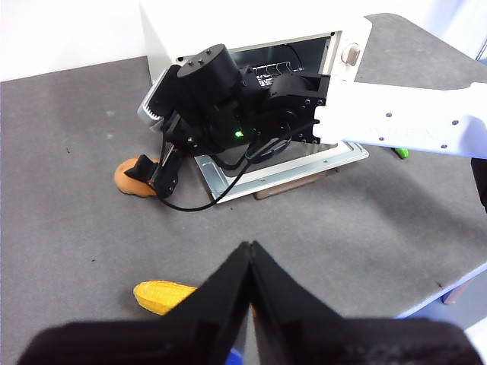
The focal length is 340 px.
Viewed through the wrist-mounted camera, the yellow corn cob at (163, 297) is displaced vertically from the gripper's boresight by 21.2 centimeters down.
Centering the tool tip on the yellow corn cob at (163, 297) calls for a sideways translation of 10.6 centimeters left.
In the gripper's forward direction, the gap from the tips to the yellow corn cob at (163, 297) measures 24.6 centimeters.
